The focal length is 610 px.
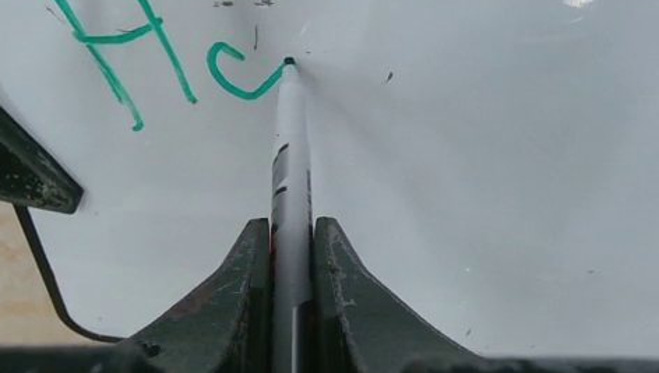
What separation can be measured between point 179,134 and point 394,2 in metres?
0.088

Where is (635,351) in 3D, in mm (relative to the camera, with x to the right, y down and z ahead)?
(138, 74, 279)

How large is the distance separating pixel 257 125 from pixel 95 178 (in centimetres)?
7.0

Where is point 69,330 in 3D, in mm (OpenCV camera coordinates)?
(-138, 76, 321)

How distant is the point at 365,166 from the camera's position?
21.0 cm

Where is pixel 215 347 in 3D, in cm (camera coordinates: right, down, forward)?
(-1.3, 1.9, 7.2)

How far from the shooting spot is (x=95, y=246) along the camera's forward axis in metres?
0.250

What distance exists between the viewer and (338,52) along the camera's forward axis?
0.588 ft

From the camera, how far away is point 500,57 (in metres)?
0.176

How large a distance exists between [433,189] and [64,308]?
0.605 ft

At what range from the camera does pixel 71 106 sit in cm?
20.2

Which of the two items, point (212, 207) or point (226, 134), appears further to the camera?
point (212, 207)

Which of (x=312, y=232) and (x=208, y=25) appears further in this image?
(x=208, y=25)

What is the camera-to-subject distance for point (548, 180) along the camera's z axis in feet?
0.690

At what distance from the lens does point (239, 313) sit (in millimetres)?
85

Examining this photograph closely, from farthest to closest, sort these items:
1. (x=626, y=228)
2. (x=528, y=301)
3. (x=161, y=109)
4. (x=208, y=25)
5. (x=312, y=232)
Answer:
(x=528, y=301)
(x=626, y=228)
(x=161, y=109)
(x=208, y=25)
(x=312, y=232)

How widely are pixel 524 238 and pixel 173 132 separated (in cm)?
13.5

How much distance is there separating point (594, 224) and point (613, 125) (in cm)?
4.8

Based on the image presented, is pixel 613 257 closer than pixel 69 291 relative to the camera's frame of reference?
Yes

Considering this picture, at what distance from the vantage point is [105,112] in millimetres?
203

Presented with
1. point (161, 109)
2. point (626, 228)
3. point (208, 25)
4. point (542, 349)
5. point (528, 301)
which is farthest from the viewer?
point (542, 349)

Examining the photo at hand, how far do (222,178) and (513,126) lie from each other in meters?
0.102

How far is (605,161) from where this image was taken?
0.662 feet
